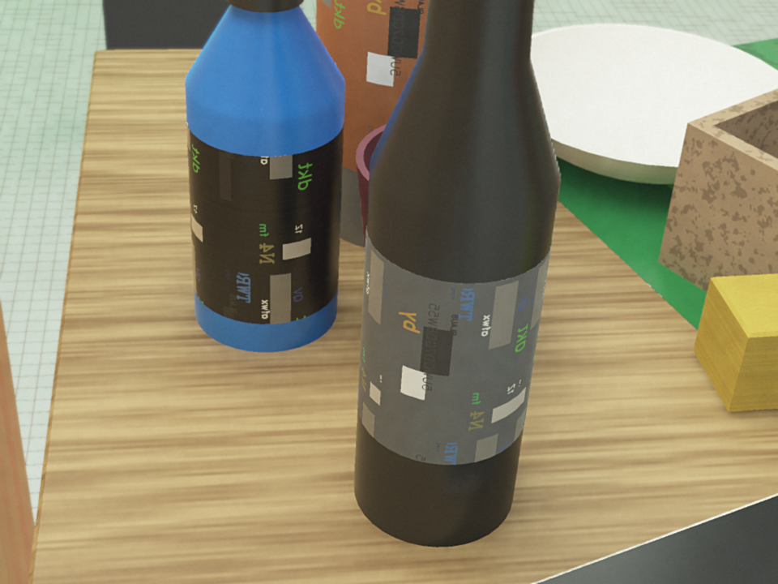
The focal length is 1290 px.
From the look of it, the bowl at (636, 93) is 0.751 m from the camera.
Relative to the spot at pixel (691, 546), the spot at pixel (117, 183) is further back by 0.196 m.
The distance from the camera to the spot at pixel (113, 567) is 0.444 m.
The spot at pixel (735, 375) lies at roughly 0.518 m from the camera.
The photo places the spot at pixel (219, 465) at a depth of 0.487 m.
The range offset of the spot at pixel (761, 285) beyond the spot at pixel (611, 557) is 0.083 m.
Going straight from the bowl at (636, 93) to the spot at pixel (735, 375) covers 0.277 m.
